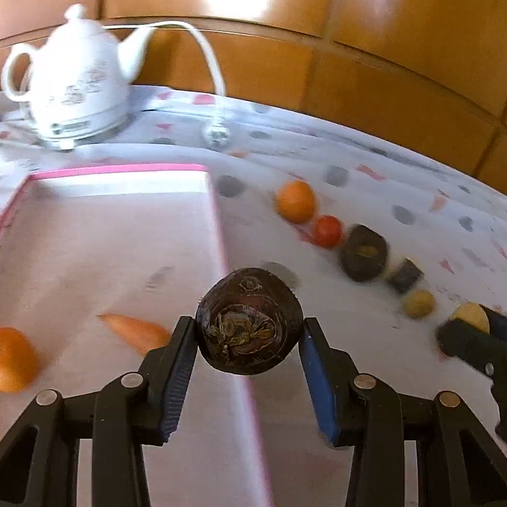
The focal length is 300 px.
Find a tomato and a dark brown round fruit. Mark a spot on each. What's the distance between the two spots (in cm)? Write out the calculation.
Tomato: pixel (327, 230), depth ≈ 25.6 cm
Dark brown round fruit: pixel (249, 327), depth ≈ 10.5 cm
Difference across the image ≈ 8.3 cm
Depth difference = 25.6 - 10.5 = 15.1 cm
Distance = √(difference across the image² + depth difference²) = √(8.3² + 15.1²) = 17.2 cm
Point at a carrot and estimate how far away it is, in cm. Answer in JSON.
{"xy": [136, 329], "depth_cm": 15.7}
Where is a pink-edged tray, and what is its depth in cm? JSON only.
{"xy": [212, 220], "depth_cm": 22.3}
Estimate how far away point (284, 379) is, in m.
0.168
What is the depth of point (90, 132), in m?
0.328
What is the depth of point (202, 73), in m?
0.417
